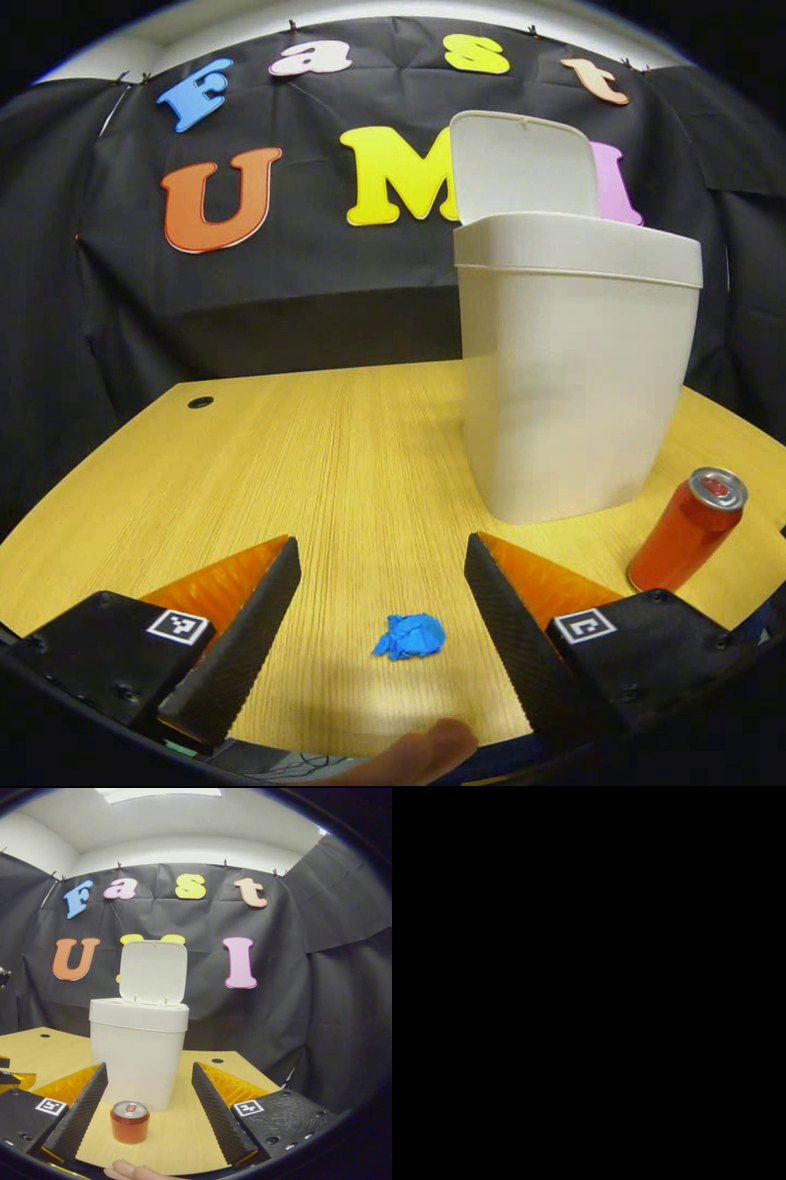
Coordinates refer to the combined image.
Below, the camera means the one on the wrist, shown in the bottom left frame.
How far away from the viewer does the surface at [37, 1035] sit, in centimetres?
approximately 56.9 cm
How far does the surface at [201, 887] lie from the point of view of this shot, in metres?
approximately 0.948 m
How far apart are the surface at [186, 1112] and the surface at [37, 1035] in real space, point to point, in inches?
approximately 32.7 in
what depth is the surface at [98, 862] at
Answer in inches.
approximately 37.5 in
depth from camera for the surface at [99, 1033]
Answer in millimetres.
approximately 282 mm
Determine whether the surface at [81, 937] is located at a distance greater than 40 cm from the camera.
yes
